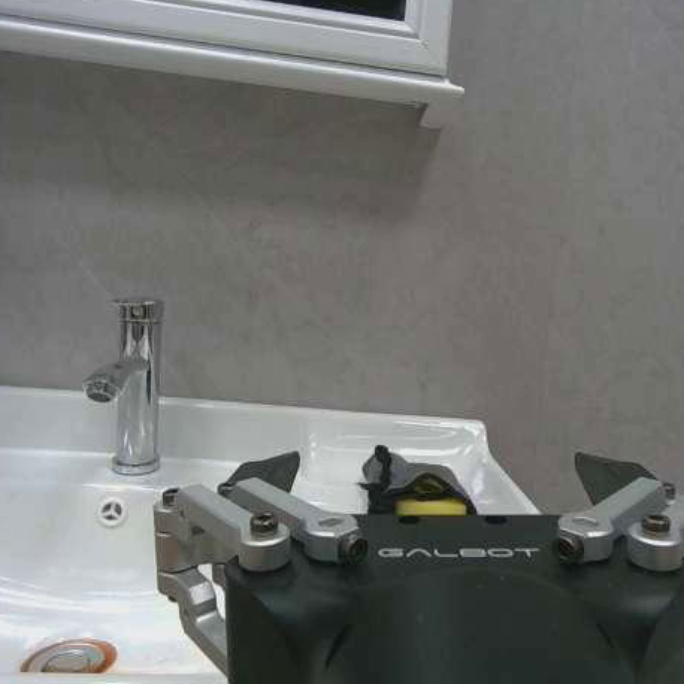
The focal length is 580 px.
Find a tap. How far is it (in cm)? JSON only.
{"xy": [120, 378], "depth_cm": 55.3}
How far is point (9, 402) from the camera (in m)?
0.664
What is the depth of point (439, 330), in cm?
74.3
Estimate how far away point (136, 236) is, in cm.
69.2
